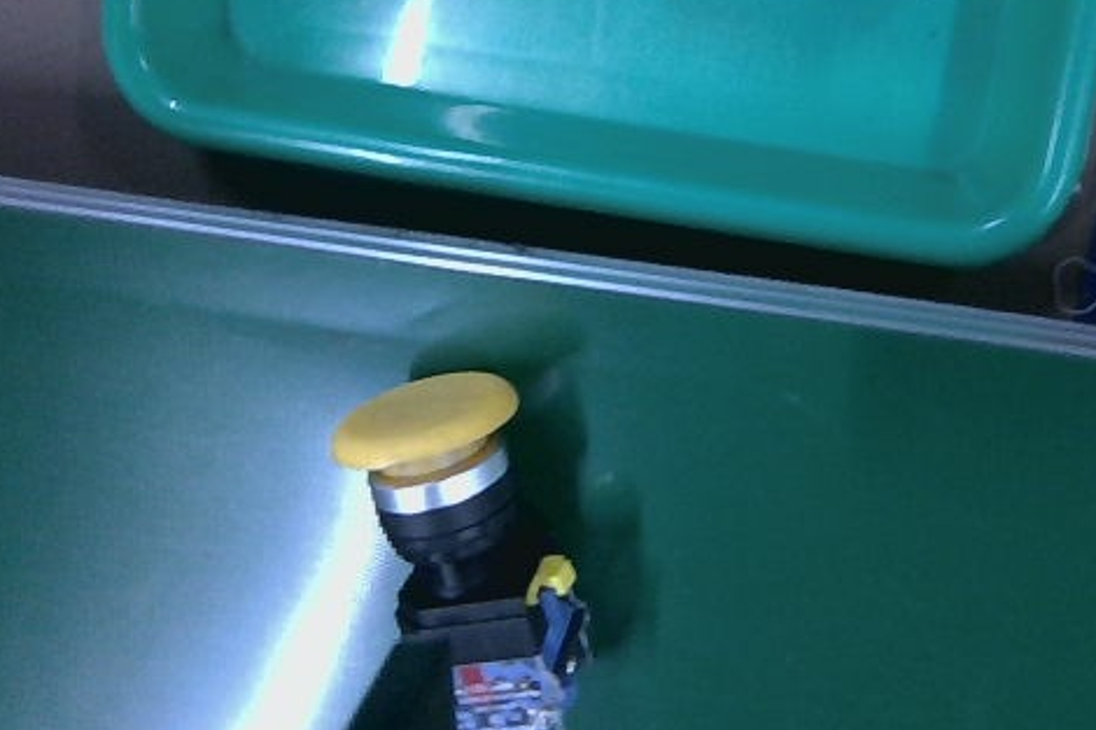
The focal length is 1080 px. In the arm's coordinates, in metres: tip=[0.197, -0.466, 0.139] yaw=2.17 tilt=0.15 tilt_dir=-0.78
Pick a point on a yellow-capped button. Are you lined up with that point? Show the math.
Yellow-capped button: at (420, 427)
Where the gripper would land: (804, 482)
Error right in the picture ≈ -0.074 m
Error up in the picture ≈ 0.019 m
Picture right, in the arm's axes = (cos(yaw), sin(yaw)) = (cos(2.17), sin(2.17)) = (-0.564, 0.826)
Picture up, in the arm's axes = (-sin(yaw), cos(yaw)) = (-0.826, -0.564)
Move = error right · picture right + error up · picture up = -0.074 · (-0.564, 0.826) + 0.019 · (-0.826, -0.564) = (0.026, -0.072) m
Target = tip + move = (0.197, -0.466) + (0.026, -0.072) = (0.223, -0.538) m
Distance to move = √(0.026² + (-0.072)²) = 0.077 m
Lined up (within 0.02 m)? 0.077 ≥ 0.02, so no
